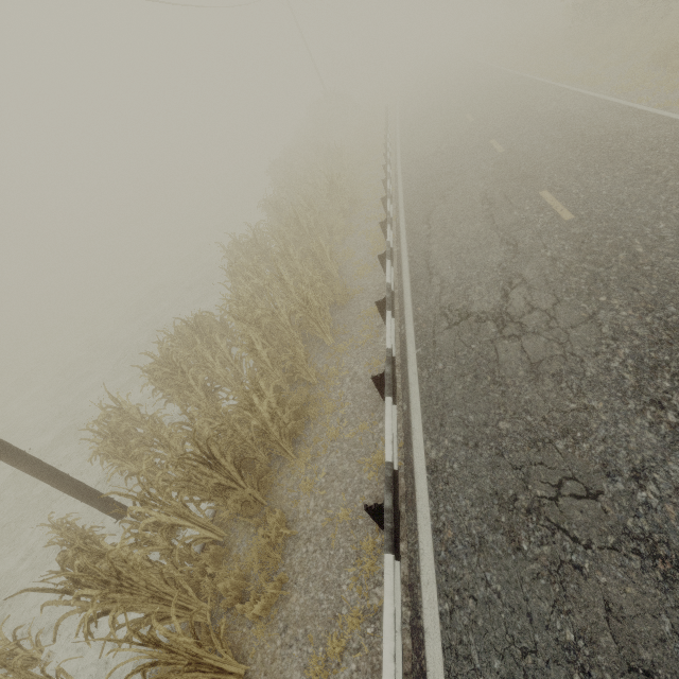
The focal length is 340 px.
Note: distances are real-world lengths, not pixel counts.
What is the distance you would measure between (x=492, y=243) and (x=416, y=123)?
681 inches

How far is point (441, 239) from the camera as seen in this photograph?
908 cm

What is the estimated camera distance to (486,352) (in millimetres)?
5633

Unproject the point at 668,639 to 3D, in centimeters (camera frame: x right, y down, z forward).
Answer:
(263, 239, 271)

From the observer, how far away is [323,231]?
12859 mm

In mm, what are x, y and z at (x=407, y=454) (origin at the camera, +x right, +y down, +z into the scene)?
(1016, 1709, 5039)

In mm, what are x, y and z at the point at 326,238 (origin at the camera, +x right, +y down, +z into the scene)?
(-505, -3861, 12938)

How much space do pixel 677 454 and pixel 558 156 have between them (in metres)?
9.18

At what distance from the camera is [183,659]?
351 cm

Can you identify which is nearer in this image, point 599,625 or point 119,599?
point 599,625

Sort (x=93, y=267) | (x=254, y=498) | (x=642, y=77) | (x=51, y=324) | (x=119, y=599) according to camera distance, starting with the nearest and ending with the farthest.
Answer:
1. (x=119, y=599)
2. (x=254, y=498)
3. (x=642, y=77)
4. (x=51, y=324)
5. (x=93, y=267)

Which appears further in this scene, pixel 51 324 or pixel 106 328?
pixel 51 324

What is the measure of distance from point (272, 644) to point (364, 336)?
5.40 metres

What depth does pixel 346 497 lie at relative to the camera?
16.6 ft

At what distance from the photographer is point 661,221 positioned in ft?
19.9

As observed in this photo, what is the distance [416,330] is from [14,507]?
12183 millimetres

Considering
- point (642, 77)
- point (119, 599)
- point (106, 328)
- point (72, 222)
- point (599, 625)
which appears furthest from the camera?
point (72, 222)

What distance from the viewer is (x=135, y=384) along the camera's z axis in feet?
39.2

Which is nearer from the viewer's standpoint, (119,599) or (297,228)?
(119,599)
